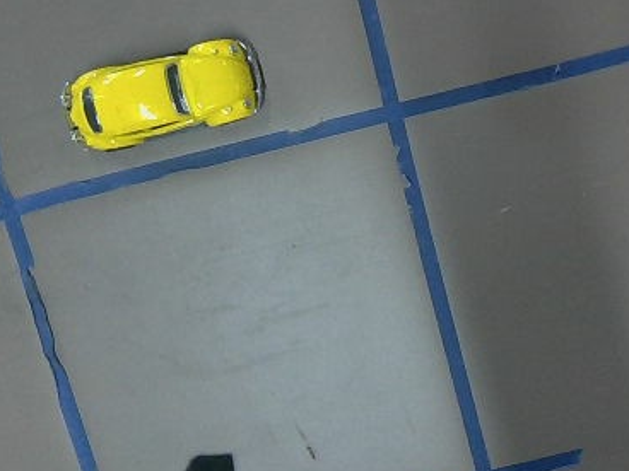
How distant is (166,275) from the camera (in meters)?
0.50

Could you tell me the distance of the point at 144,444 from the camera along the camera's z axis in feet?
1.72

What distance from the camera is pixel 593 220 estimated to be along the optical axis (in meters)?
0.47

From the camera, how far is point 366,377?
503 mm

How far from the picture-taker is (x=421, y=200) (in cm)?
47.8

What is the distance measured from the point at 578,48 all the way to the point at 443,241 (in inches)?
5.57

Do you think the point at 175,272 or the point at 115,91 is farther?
the point at 175,272

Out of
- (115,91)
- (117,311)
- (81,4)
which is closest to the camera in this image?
(115,91)

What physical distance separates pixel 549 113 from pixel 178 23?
0.23 m

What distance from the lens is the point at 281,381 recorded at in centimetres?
50.8

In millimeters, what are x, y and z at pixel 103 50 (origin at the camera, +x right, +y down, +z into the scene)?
(-125, -111, 484)

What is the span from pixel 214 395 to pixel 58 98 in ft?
0.67

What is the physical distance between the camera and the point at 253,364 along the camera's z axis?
0.51 meters

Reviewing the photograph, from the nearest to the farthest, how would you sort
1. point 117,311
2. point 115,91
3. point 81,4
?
point 115,91 → point 81,4 → point 117,311

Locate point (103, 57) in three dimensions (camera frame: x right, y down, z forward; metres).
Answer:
(-0.125, -0.107, 0.485)

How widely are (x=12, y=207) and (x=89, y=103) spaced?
0.10 m

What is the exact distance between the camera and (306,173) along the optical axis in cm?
48.4

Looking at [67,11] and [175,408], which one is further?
[175,408]

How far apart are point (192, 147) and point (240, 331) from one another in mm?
118

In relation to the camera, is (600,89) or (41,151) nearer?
(600,89)

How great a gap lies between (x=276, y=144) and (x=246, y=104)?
0.105 ft

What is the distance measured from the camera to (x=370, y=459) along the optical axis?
1.680 feet

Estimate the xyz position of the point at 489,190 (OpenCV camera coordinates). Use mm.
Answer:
(106, -27, 473)
